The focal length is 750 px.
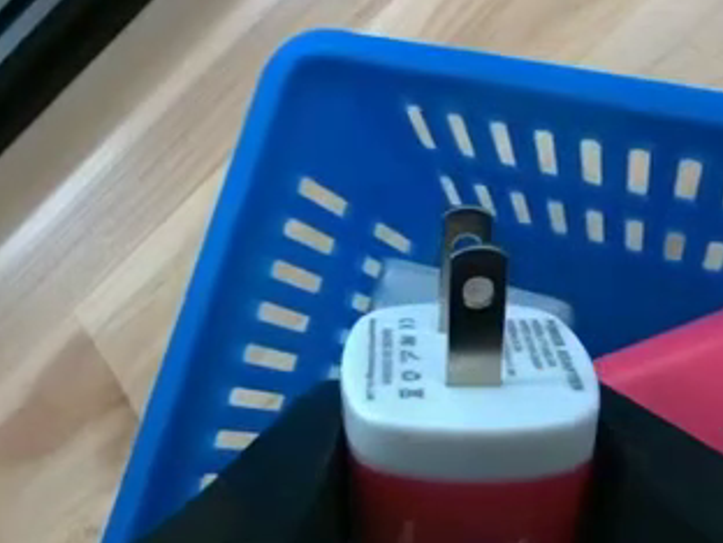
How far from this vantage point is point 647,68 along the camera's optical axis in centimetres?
14.8

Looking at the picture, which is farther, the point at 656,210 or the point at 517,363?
the point at 656,210

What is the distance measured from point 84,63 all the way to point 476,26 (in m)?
0.104

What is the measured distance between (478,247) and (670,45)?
0.092m

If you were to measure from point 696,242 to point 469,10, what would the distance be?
0.075m

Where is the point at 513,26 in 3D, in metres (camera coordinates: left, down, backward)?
(-0.033, -0.052, -0.160)

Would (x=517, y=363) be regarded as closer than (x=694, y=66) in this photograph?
Yes

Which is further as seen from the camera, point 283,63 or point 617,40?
point 617,40

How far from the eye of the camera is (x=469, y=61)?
102 millimetres

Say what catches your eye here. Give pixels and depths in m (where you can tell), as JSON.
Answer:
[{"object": "small plug adapter", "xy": [469, 409], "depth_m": 0.081}, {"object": "blue basket", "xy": [344, 223]}]

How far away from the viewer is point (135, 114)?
0.626 feet

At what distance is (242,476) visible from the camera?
74 mm

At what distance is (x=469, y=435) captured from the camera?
0.079 m

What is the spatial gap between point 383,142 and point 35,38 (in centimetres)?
11.9

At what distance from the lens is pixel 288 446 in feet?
0.267

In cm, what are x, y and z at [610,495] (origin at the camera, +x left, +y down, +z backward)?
(-2.8, 2.6, -8.4)

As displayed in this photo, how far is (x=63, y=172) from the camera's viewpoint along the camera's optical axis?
0.195 metres

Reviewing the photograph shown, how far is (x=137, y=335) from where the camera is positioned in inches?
7.02
